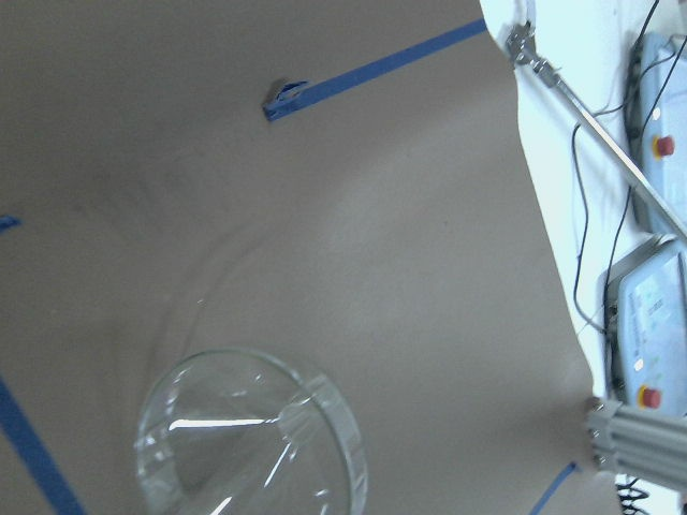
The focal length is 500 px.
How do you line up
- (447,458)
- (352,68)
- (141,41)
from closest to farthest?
(141,41)
(352,68)
(447,458)

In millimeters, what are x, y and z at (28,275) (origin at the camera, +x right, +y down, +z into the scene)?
(-138, 6, 217)

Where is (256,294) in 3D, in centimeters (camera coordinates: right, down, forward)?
(-5.0, 1.9, 28.3)

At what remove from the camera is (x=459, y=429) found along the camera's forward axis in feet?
1.26

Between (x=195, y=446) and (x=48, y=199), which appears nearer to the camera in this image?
(x=48, y=199)

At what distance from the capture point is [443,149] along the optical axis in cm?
37.7

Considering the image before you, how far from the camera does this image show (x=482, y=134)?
0.40 meters

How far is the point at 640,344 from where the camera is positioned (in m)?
0.72

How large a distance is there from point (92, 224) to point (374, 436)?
0.22 meters

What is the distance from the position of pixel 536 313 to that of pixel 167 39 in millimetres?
360

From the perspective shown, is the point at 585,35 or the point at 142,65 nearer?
the point at 142,65

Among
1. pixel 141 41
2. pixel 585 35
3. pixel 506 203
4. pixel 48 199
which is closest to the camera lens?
pixel 48 199

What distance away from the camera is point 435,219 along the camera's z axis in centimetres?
37.1

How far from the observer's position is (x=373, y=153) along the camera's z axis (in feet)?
1.10

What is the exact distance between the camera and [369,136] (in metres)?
0.33

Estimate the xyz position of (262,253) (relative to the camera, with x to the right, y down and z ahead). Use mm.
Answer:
(-47, -4, 286)

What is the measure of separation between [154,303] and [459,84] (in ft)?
0.92

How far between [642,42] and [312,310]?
0.73 m

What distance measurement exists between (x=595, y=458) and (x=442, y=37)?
425 mm

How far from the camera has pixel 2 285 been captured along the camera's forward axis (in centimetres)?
21.2

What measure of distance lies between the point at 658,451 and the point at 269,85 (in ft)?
1.46

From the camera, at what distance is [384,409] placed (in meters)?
0.34

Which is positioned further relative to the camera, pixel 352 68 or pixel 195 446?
pixel 352 68
